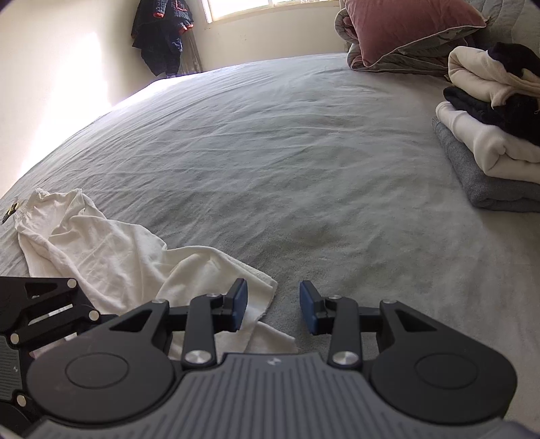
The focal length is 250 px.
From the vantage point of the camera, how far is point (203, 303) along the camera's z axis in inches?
3.63

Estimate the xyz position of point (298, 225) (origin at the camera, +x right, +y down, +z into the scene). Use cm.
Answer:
(2.4, 0.1, 22.5)

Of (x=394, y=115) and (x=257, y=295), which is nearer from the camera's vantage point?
(x=257, y=295)

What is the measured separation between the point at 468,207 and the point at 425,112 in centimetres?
27.2

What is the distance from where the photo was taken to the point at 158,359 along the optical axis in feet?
0.17

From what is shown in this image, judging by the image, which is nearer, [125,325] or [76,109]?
[125,325]

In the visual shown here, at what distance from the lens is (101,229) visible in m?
0.28

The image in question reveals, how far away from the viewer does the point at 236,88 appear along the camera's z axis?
741 millimetres

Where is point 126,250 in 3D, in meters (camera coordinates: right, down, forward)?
(-0.158, 0.028, 0.240)

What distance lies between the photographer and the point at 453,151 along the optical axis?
241 mm

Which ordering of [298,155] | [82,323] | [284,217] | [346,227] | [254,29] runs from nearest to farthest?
[82,323] → [346,227] → [284,217] → [298,155] → [254,29]

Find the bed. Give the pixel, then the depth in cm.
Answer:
[304,169], 29.6 cm

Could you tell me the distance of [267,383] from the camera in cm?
4.7

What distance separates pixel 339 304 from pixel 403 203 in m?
0.17

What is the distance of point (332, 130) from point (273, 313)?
30.1cm

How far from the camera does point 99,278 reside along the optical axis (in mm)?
215

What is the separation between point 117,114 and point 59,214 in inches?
39.39

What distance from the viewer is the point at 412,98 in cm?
43.2
